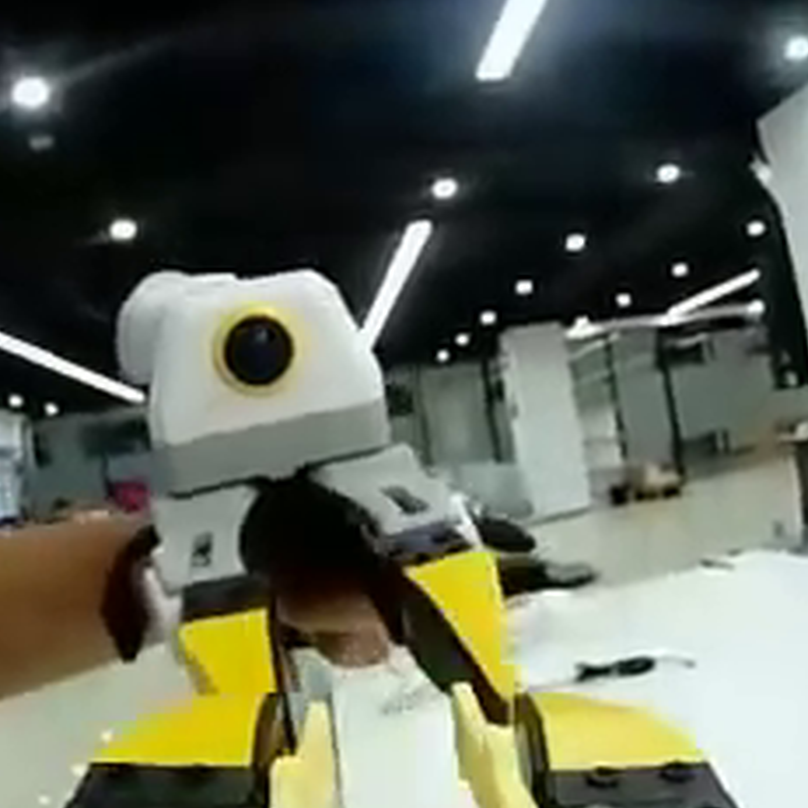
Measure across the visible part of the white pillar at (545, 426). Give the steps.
Physical span ≈ 149.3 cm
Edges: (530, 326), (559, 513)
Span in the image = √((559 − 530)² + (513 − 326)²) = 189 px
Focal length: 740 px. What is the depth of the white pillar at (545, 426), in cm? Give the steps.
Distance = focal length × physical span / span in the image = 740 × 149.3 / 189 = 584.6 cm
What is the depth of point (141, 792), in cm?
7.5
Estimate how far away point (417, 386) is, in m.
5.803
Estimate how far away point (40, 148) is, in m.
3.141
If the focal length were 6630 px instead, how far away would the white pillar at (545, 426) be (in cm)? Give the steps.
Distance = focal length × physical span / span in the image = 6630 × 149.3 / 189 = 5237.3 cm
